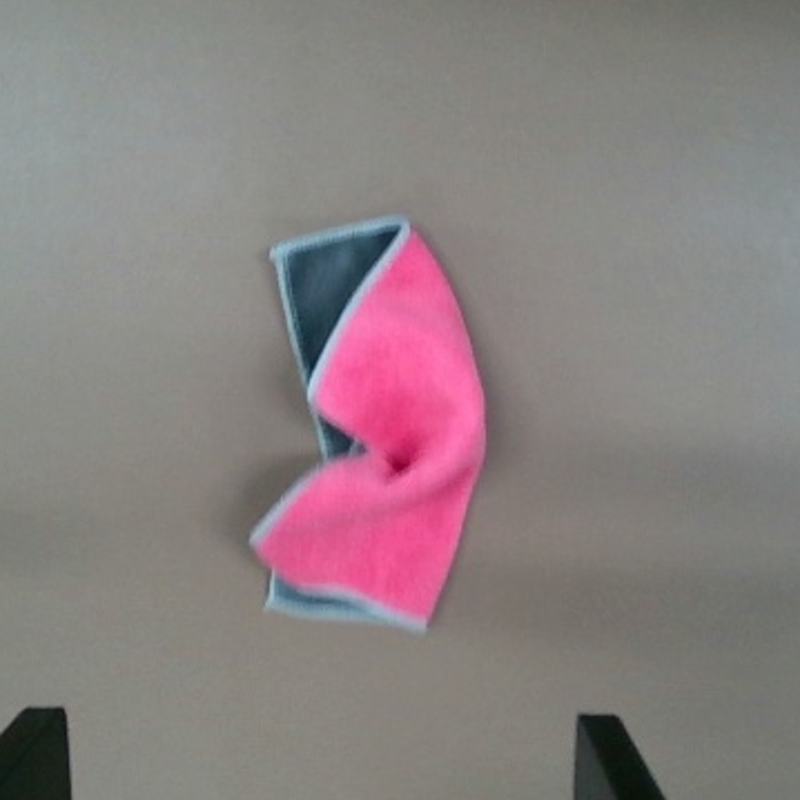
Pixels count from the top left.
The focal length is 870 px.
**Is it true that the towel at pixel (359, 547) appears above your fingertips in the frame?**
yes

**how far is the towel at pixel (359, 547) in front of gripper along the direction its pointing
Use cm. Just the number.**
32.9

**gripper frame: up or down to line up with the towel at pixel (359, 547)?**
down

